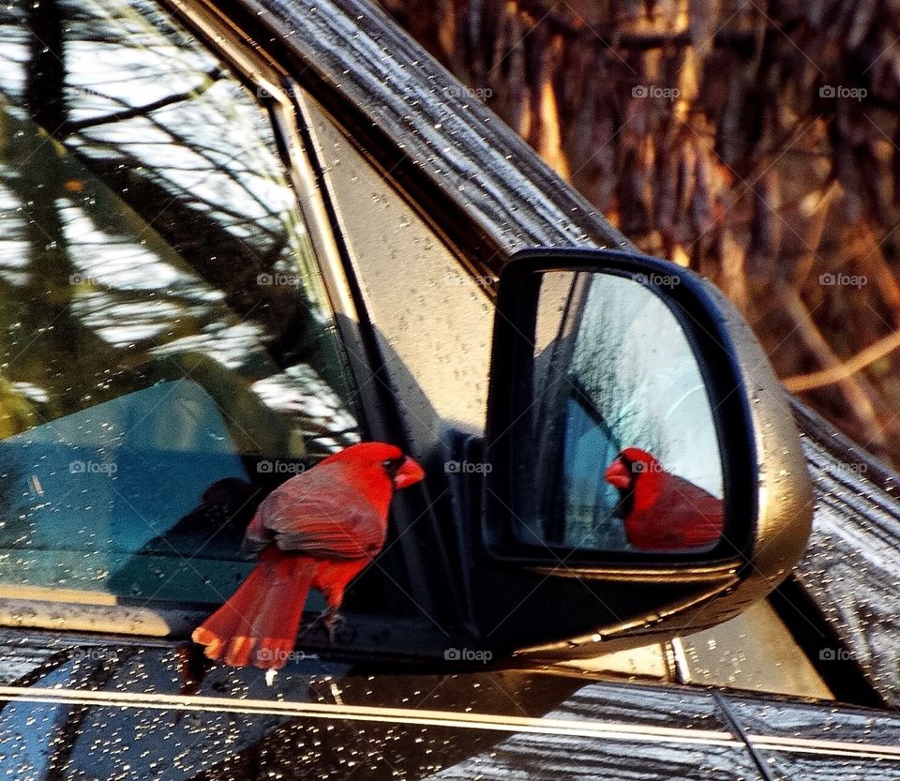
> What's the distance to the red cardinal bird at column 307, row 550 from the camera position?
42.9 inches.
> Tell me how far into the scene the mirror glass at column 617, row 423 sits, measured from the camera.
44.4 inches.
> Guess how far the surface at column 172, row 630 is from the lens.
41.8 inches.
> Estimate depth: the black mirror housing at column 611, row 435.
44.4 inches.
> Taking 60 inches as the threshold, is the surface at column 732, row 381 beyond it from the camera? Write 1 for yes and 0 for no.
0
